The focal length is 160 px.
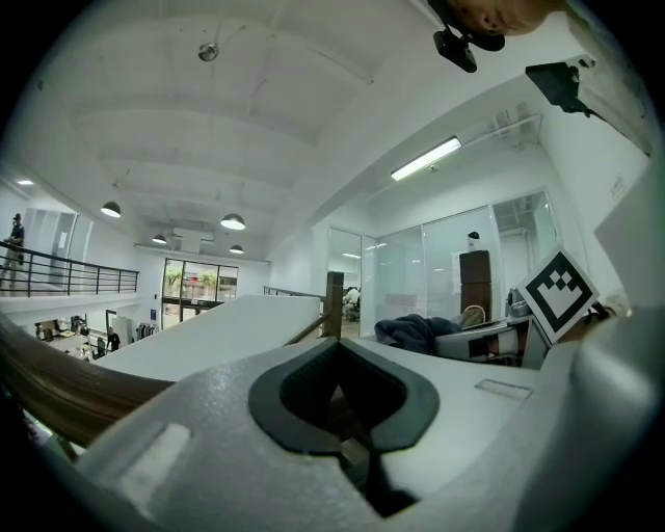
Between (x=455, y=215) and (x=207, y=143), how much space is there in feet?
15.383

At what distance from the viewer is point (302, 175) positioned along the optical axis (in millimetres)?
2895

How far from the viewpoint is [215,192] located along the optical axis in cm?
343.4

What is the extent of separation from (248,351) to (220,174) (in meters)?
3.690

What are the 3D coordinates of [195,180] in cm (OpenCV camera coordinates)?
(-335.2, -201.9, 282.1)

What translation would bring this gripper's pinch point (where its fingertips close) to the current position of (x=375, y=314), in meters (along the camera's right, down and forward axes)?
(0.915, 1.095, 3.324)

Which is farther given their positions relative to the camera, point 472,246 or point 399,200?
point 399,200

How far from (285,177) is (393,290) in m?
3.482

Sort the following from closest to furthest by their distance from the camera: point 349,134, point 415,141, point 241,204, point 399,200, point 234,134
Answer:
point 415,141 → point 349,134 → point 234,134 → point 399,200 → point 241,204

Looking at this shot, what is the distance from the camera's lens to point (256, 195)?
3762mm

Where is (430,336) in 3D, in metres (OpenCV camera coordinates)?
(0.126, 0.095, 0.179)

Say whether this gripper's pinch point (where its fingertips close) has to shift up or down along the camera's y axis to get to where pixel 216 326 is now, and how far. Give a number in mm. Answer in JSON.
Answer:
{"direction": "down", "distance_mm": 495}

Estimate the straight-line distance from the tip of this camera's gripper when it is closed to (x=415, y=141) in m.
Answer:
1.356

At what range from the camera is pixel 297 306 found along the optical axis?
5.100 feet

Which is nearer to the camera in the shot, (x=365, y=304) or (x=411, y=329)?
(x=411, y=329)

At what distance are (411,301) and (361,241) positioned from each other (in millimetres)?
1677

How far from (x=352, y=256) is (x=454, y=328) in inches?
128.39

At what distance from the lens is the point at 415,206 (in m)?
2.866

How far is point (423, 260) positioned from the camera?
2.680 meters

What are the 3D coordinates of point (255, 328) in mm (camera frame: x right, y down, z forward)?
(-729, 598, 1301)

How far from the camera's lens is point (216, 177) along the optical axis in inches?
113.50

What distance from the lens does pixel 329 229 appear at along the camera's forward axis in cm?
305.7

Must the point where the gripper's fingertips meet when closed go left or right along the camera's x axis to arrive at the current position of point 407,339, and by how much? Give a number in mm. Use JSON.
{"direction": "right", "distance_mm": 83}

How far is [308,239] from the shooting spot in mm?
2995

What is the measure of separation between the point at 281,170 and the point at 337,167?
80.31 inches

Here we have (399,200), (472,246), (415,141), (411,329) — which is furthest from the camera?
(399,200)

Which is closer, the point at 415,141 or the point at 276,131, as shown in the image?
the point at 415,141
